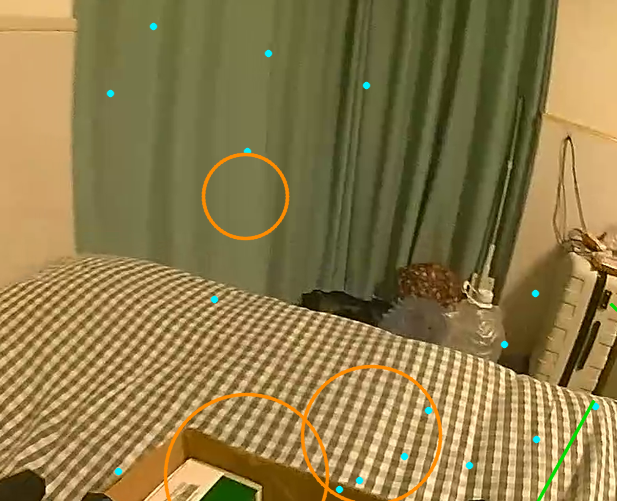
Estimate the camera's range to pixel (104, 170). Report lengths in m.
1.0

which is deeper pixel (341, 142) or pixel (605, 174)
pixel (341, 142)

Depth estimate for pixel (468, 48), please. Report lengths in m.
2.1

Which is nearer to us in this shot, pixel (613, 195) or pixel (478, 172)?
pixel (613, 195)

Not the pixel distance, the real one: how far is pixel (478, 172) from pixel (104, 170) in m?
1.7

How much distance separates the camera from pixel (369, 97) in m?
2.3

